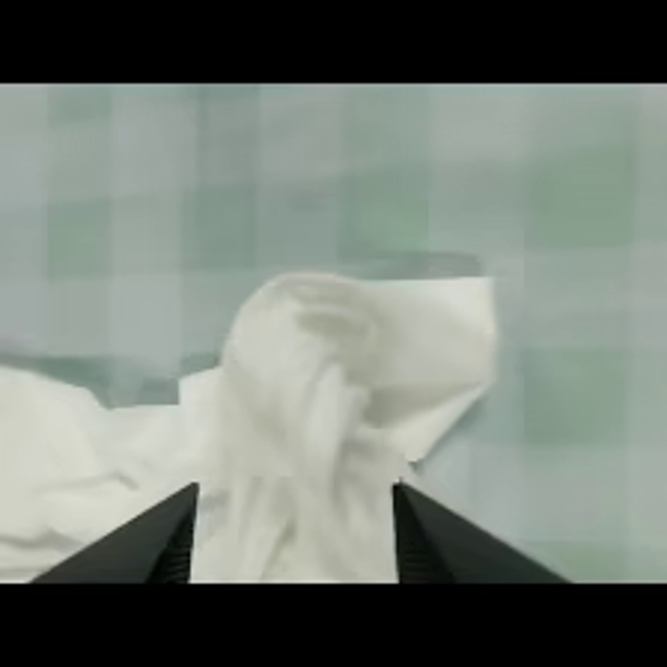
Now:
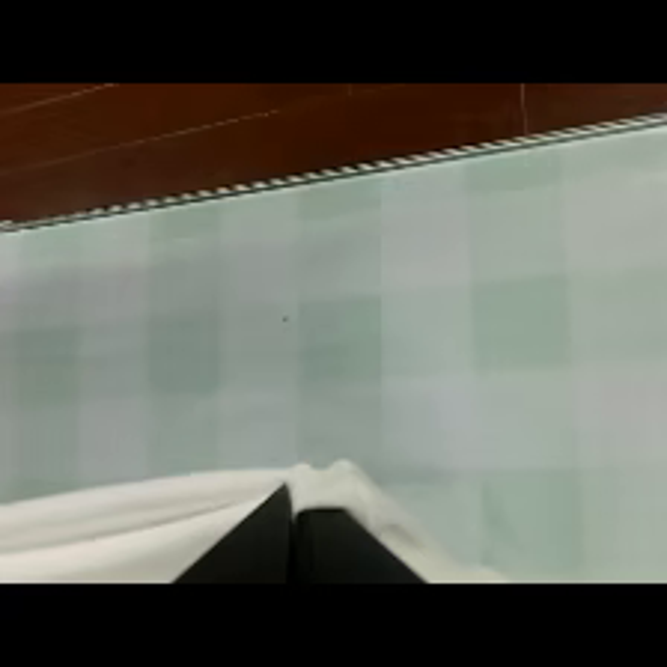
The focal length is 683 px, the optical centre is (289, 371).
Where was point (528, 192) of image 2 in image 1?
out of view
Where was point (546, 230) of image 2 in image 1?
out of view
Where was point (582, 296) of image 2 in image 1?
out of view
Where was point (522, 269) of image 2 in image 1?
out of view
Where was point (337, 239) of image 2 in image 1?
out of view
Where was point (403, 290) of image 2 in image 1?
out of view
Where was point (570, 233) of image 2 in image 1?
out of view
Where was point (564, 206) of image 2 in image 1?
out of view
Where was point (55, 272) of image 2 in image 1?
out of view
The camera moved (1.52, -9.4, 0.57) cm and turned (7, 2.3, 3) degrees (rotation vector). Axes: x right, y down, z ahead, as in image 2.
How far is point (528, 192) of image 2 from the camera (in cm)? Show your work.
In image 1: out of view, so can't triangulate
Estimated depth ≈ 30.6 cm
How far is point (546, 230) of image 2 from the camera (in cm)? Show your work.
In image 1: out of view, so can't triangulate
Estimated depth ≈ 30.2 cm
